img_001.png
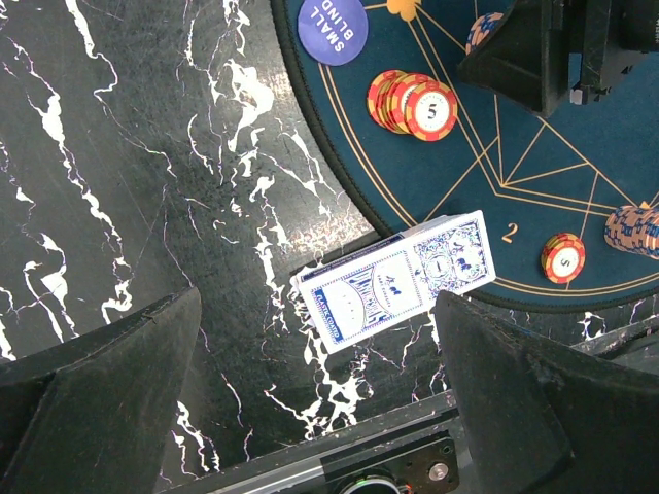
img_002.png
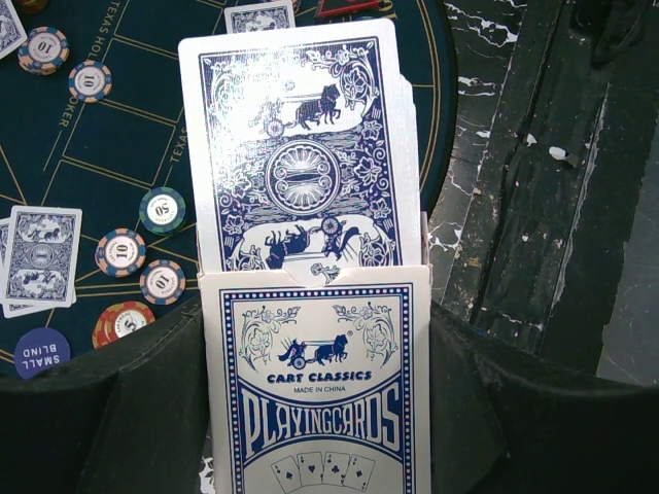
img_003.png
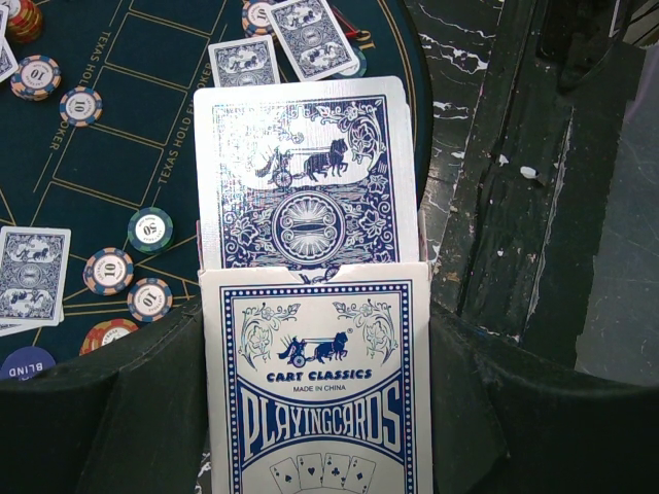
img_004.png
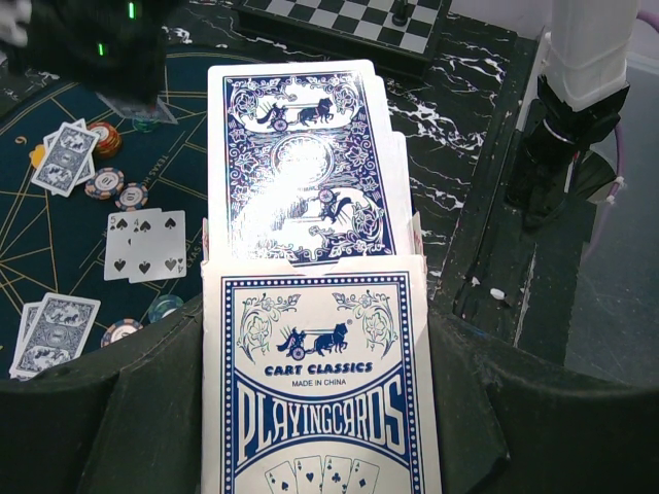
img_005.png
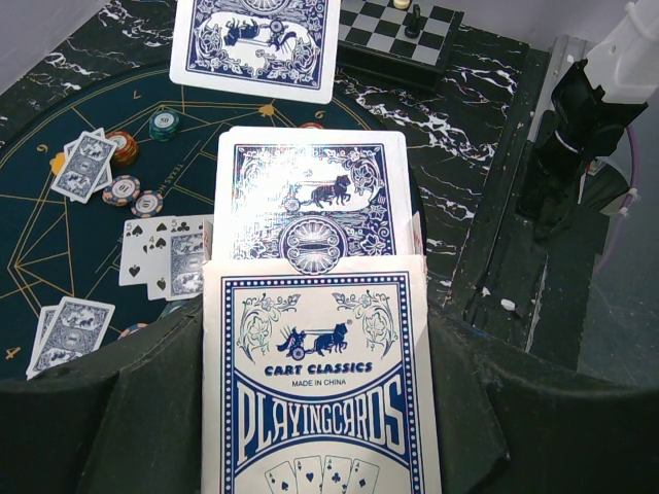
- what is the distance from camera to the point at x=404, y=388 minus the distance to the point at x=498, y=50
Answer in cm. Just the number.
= -56.0
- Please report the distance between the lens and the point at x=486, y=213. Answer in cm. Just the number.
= 52.8
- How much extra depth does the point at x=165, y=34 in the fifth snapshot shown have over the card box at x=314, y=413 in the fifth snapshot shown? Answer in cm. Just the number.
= 55.8
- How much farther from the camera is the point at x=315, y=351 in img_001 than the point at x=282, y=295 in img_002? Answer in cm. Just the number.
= 22.3
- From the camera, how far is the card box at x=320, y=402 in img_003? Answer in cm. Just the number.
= 11.2
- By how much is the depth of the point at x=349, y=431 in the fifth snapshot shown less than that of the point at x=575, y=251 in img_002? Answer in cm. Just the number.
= 26.9
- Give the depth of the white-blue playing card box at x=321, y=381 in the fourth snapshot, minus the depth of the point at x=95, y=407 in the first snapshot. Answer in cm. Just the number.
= 3.0
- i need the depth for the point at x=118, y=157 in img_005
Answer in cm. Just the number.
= 52.3
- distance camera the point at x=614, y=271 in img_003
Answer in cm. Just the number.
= 39.9
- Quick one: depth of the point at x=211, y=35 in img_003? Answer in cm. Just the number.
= 40.8
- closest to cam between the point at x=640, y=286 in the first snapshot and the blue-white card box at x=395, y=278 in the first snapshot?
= blue-white card box at x=395, y=278 in the first snapshot
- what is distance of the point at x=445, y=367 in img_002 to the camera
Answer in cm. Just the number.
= 9.8
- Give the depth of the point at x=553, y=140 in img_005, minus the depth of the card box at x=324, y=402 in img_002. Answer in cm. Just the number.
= 40.0
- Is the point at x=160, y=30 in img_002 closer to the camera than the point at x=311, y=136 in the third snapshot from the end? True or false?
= false
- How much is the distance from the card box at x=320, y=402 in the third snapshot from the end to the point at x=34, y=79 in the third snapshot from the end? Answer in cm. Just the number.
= 42.7
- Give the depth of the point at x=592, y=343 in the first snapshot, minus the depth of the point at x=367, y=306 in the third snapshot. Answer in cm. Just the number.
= 29.2
